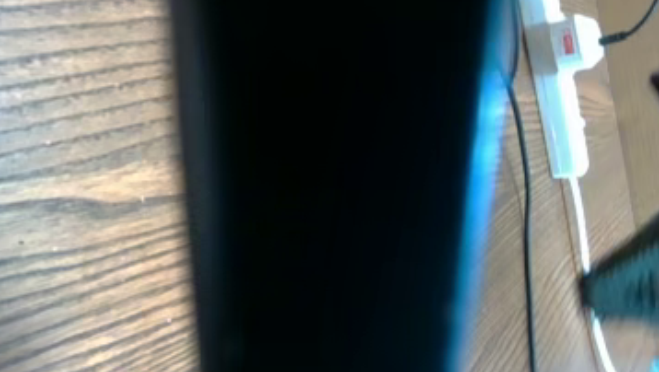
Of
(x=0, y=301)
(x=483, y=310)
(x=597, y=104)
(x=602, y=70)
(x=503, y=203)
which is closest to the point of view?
(x=0, y=301)

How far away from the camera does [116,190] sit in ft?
0.627

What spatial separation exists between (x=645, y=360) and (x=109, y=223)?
889 millimetres

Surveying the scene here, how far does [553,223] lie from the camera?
57.5 centimetres

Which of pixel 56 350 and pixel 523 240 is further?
pixel 523 240

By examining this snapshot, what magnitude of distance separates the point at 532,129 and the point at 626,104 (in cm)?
41.2

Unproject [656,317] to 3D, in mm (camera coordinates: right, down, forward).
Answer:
(133, 54, 246)

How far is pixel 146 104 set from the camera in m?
0.204

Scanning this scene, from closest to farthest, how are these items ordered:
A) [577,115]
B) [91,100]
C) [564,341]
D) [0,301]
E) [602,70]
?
[0,301]
[91,100]
[564,341]
[577,115]
[602,70]

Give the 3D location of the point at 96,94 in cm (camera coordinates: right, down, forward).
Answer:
(-7.4, -2.9, 18.9)

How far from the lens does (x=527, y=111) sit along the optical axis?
0.552 metres

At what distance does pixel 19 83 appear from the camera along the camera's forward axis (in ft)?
0.554

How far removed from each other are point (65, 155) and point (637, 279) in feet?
0.725

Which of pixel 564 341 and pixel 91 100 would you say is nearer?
pixel 91 100

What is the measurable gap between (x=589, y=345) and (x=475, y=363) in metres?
0.299

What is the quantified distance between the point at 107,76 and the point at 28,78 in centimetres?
2.7

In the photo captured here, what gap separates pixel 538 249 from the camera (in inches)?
20.86

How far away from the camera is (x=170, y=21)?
0.710ft

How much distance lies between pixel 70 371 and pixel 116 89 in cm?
8.8

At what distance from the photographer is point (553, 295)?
0.549 m

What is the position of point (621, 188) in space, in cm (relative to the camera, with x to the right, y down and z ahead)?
(41.4, 0.3, 85.2)

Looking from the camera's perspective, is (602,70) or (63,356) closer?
(63,356)

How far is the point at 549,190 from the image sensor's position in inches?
22.66
